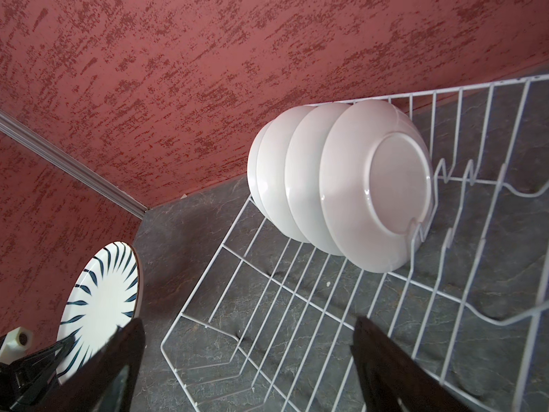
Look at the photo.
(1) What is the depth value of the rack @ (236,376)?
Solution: Around 0.36 metres.
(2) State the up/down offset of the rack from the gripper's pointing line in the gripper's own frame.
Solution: Shift 0.31 metres down to line up.
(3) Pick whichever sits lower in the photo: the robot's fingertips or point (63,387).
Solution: Point (63,387) is lower in the photo.
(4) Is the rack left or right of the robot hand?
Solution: That's left.
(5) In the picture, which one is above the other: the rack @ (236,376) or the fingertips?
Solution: In the picture, the fingertips are above the rack @ (236,376).
